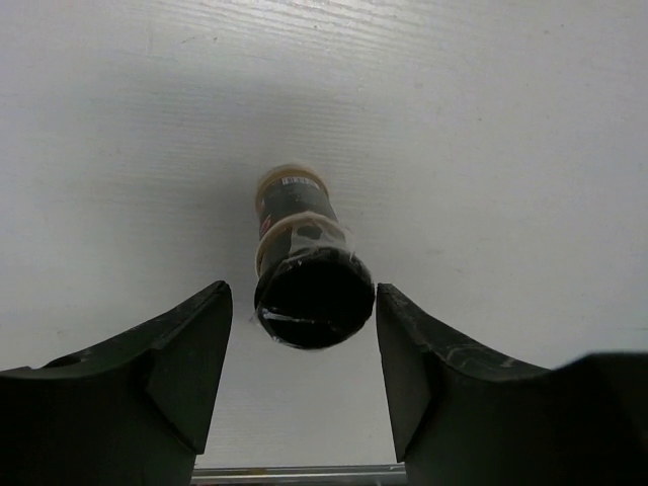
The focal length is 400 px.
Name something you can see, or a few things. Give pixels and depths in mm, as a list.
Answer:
- small ribbed shaker (309, 254): 126 mm

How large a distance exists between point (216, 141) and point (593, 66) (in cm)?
20.6

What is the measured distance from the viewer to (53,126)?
193 millimetres

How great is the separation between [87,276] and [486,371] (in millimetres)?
232

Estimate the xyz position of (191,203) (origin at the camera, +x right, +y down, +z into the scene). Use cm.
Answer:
(-6.9, -2.4, 21.9)

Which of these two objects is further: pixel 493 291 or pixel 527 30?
pixel 493 291

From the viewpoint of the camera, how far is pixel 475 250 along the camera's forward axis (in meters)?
0.257

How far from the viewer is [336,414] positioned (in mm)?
311

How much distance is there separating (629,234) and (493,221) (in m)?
0.103

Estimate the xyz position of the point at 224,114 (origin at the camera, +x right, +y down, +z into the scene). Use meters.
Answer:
(-0.047, -0.067, 0.201)

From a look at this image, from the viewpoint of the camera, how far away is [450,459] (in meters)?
0.069

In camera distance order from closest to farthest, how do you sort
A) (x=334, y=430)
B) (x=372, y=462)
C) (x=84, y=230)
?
(x=84, y=230), (x=334, y=430), (x=372, y=462)

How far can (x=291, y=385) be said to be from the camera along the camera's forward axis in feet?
0.953

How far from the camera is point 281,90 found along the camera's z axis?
0.199 metres

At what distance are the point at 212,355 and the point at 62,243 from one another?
6.00 inches

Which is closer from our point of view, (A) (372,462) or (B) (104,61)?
(B) (104,61)

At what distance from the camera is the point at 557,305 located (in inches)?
11.33

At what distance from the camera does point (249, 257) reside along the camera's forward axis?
0.239 meters
